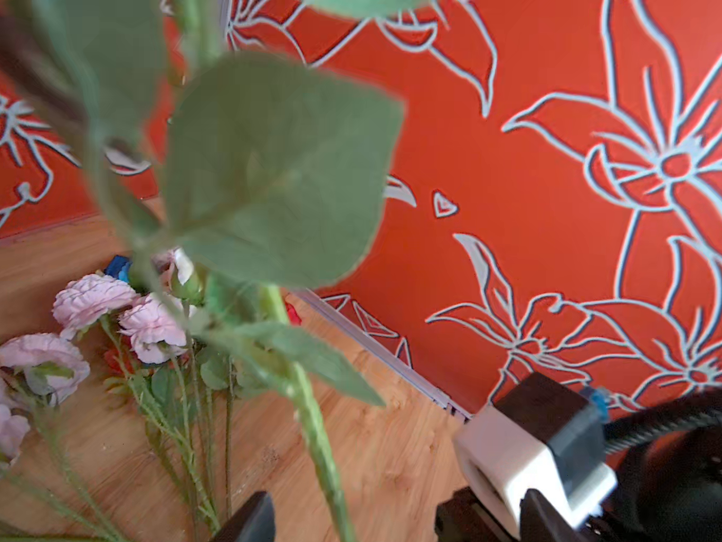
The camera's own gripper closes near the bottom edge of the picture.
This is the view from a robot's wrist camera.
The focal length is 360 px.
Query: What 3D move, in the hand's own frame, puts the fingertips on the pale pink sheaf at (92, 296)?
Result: left: 30.9 centimeters; down: 6.9 centimeters; forward: 27.5 centimeters
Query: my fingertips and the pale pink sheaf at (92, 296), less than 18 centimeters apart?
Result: no
